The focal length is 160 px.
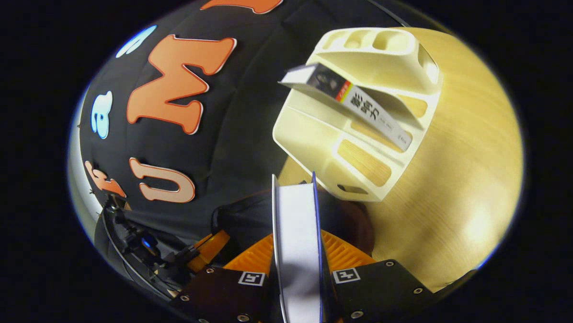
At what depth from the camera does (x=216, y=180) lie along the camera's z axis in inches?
22.46

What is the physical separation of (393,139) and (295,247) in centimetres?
24.7

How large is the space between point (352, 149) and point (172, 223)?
940mm

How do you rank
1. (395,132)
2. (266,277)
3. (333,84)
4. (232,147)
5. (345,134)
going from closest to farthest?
(266,277), (333,84), (395,132), (345,134), (232,147)

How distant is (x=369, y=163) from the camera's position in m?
0.318

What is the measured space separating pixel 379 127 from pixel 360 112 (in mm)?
55

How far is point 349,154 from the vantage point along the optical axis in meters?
0.368

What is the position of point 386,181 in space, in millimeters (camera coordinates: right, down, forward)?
(215, 46, 278)

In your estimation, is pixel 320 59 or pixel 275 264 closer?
pixel 275 264

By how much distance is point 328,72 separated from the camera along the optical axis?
12.8 centimetres

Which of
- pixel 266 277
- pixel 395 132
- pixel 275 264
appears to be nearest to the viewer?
pixel 266 277

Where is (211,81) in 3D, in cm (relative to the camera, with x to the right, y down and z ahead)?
(-22.4, -26.8, 35.5)

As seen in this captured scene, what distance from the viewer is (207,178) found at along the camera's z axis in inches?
21.68

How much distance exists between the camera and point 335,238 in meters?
0.117

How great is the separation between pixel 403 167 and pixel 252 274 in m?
0.326

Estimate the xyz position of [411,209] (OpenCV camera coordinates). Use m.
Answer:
(0.249, 0.108, 0.216)

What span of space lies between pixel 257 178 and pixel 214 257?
0.465 m

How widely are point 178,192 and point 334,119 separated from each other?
686 millimetres

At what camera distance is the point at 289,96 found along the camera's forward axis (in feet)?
1.042

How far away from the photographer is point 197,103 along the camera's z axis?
0.375 m

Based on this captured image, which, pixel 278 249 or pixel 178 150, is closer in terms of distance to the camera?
pixel 278 249

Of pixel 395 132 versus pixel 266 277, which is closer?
pixel 266 277

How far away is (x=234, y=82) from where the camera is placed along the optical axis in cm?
39.3
